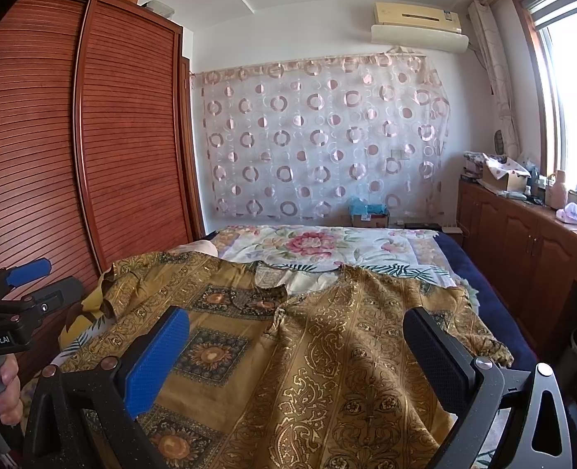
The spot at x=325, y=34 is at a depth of 65.9 inches.
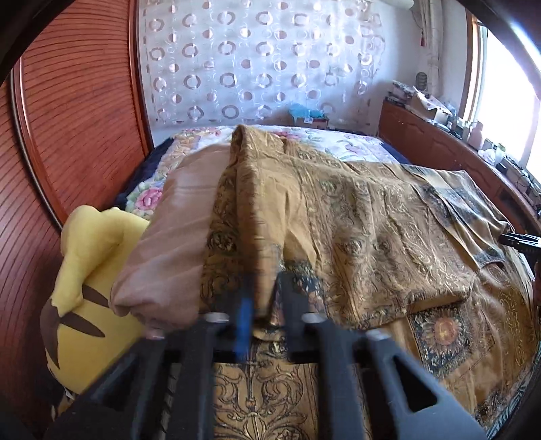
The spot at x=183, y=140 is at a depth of 36.9 inches.
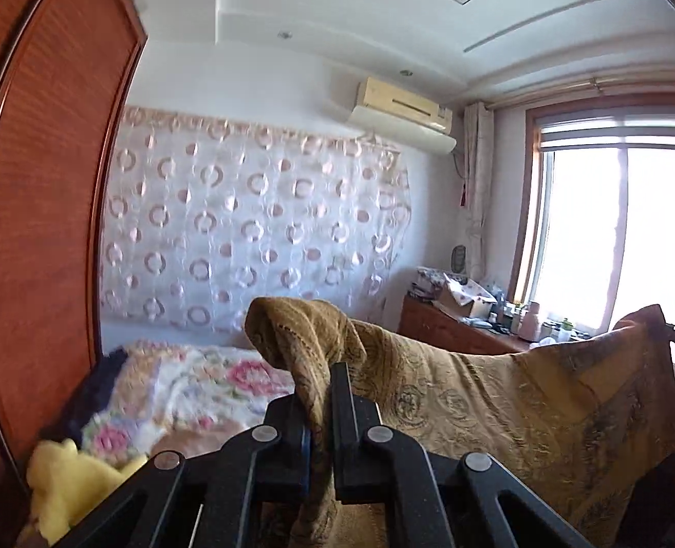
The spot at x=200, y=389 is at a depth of 40.3 inches.
